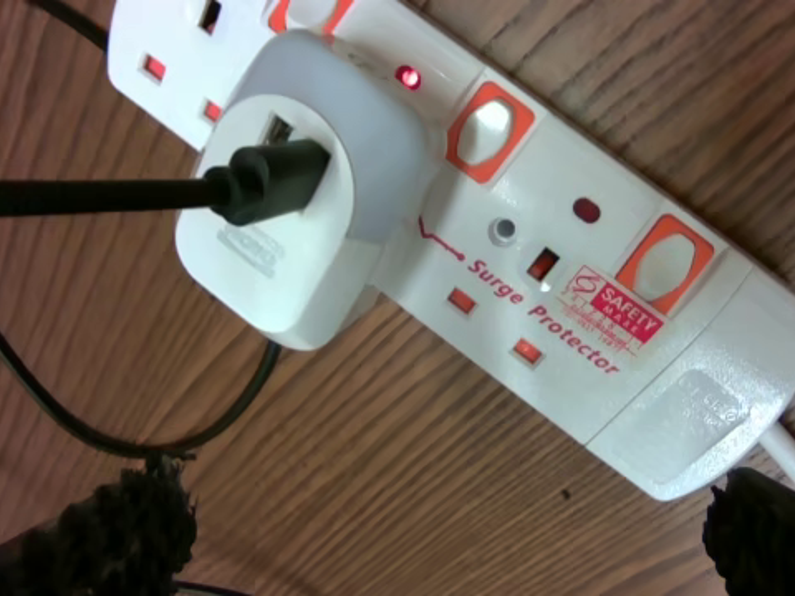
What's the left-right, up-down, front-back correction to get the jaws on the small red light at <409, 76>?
Left: 13 millimetres; up: 65 millimetres; forward: 69 millimetres

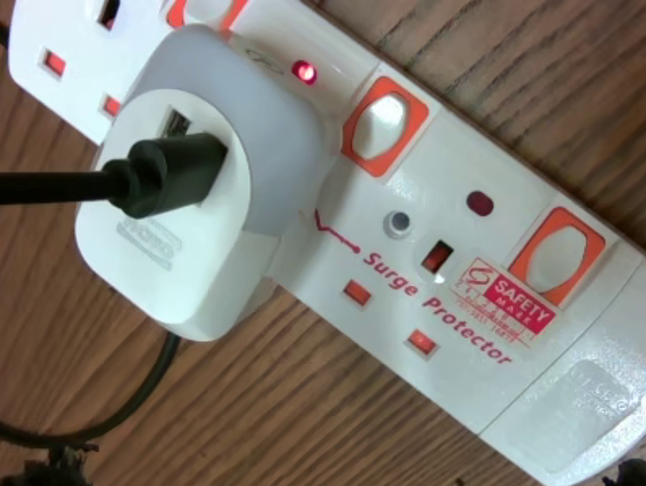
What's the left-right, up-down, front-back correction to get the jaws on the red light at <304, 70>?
Left: 14 millimetres; up: 66 millimetres; forward: 69 millimetres

